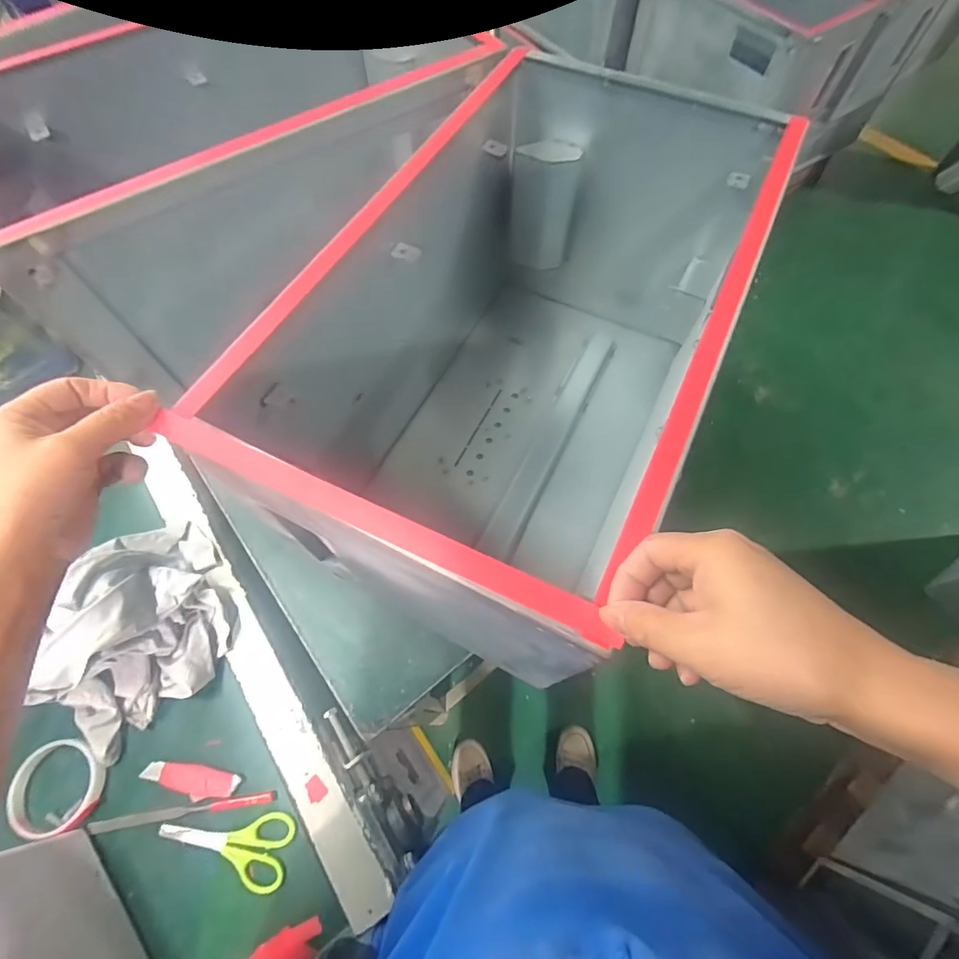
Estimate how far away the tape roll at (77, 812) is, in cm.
48.2
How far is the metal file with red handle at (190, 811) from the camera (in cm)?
47.5
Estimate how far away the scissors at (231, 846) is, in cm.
45.9
